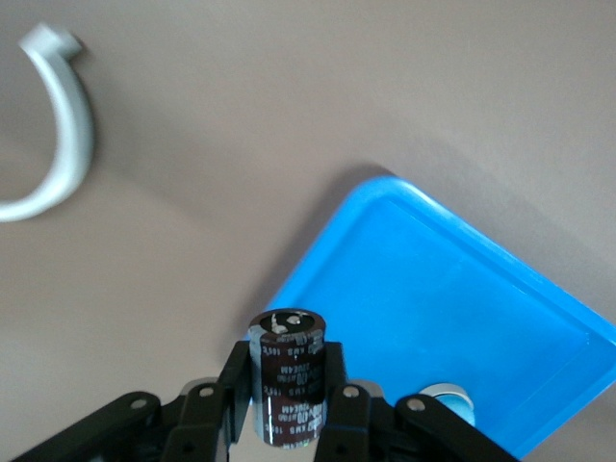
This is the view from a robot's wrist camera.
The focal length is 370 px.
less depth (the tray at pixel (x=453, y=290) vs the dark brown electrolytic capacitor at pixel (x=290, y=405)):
dark brown electrolytic capacitor
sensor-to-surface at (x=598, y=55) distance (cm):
28.9
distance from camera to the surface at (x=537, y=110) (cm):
30.3
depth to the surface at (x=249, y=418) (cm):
39.8
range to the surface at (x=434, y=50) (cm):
28.6
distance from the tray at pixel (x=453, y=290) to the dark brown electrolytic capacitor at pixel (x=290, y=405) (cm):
26.1
